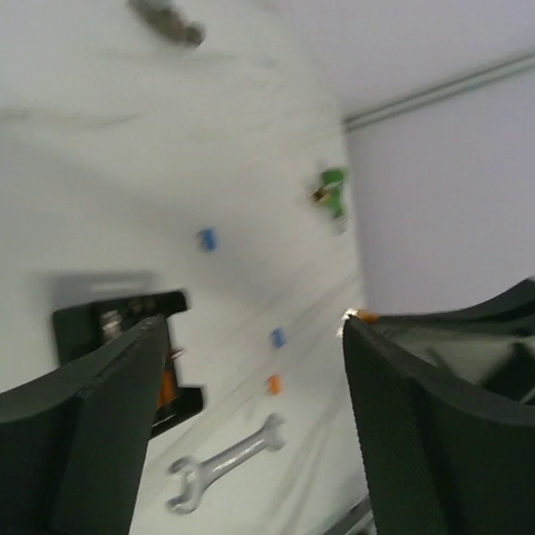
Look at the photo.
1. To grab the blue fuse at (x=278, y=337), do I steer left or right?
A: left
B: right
B: right
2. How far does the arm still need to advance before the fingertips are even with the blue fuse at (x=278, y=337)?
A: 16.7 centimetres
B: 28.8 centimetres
A: 16.7 centimetres
